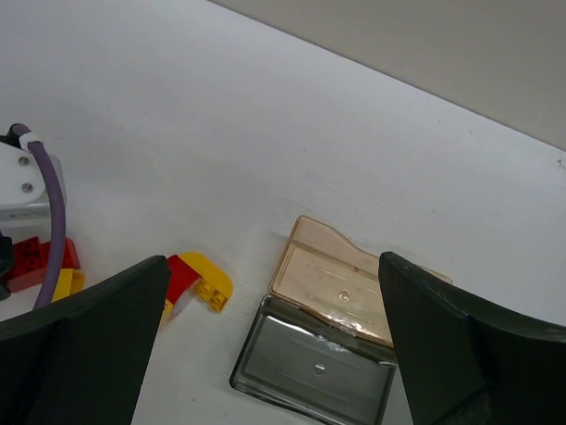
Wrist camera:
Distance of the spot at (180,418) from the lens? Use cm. 33 cm
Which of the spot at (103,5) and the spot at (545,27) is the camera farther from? The spot at (103,5)
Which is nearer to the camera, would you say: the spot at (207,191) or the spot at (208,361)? The spot at (208,361)
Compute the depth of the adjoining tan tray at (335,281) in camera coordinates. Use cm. 39 cm
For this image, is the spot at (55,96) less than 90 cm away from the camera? Yes
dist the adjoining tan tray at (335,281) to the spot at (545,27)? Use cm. 34 cm
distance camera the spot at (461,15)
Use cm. 39 cm
